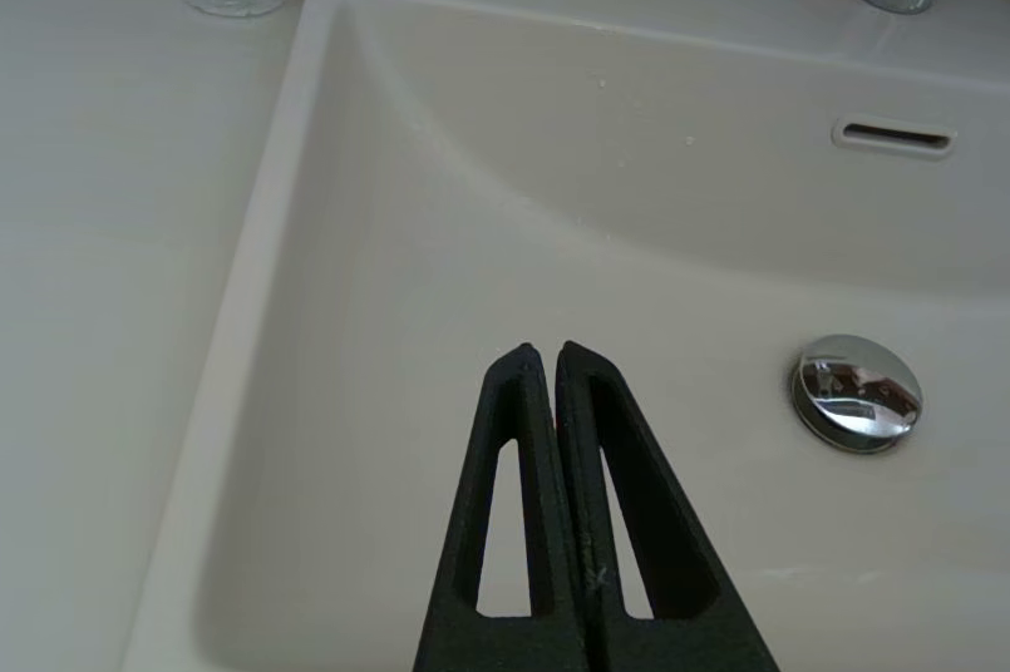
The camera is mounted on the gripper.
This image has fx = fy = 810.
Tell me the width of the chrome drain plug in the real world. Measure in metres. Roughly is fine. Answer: 0.07
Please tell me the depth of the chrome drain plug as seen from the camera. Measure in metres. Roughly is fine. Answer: 0.44
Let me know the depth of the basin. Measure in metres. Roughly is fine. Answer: 0.44
